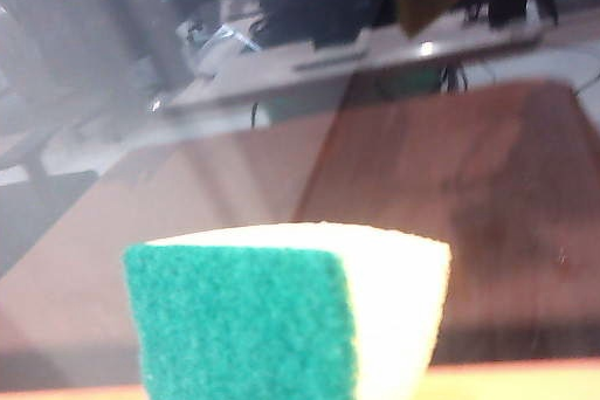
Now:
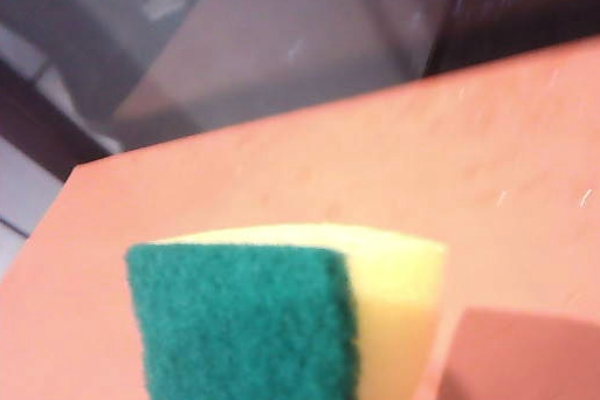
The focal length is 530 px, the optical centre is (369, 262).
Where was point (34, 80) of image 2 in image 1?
out of view
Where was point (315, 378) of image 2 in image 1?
moved
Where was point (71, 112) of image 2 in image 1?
out of view
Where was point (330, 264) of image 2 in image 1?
moved
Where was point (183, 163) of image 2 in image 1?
out of view
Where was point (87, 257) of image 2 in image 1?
out of view
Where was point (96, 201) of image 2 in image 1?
out of view
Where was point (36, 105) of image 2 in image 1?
out of view
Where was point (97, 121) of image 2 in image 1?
out of view
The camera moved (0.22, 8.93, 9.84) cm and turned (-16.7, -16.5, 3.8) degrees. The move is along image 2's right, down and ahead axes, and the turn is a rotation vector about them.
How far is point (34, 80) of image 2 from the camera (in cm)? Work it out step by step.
Same point in image 1: out of view, so can't triangulate
Estimated depth ≈ 59.3 cm
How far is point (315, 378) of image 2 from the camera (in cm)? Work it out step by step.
Same point in image 1: it moved, so can't triangulate
Estimated depth ≈ 8.0 cm
